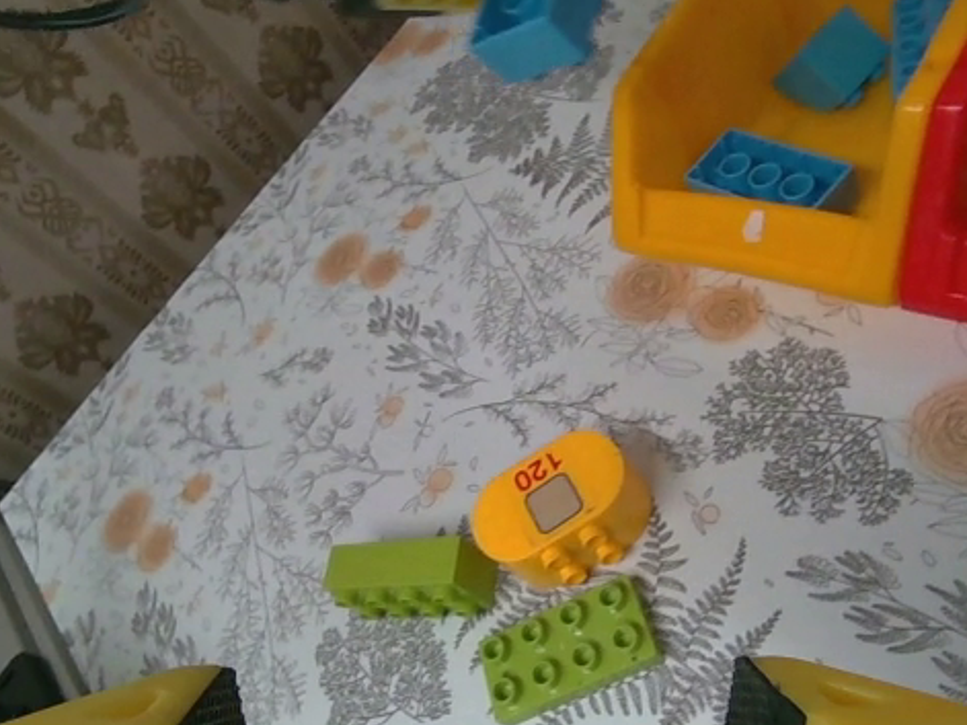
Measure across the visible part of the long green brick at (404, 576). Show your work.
Actual size ≈ 7.1 cm
Edges: (325, 576), (497, 576)
Size in pixels = 497 − 325 = 172 px
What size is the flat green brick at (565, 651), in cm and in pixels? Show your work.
Actual size ≈ 6.3 cm
Edges: (487, 686), (649, 616)
Size in pixels = √((649 − 487)² + (686 − 616)²) = 176 px
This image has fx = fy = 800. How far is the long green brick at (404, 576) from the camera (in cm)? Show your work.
Depth = focal length × actual size / size in pixels = 800 × 7.1 / 172 = 33.0 cm
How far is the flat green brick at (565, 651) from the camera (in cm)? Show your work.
Depth = focal length × actual size / size in pixels = 800 × 6.3 / 176 = 28.6 cm
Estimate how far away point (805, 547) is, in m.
0.270
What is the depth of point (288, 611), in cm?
37.3
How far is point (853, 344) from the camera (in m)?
0.299
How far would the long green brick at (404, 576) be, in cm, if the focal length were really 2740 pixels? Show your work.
Depth = focal length × actual size / size in pixels = 2740 × 7.1 / 172 = 113.1 cm
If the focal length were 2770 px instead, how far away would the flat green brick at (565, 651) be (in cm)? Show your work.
Depth = focal length × actual size / size in pixels = 2770 × 6.3 / 176 = 99.2 cm
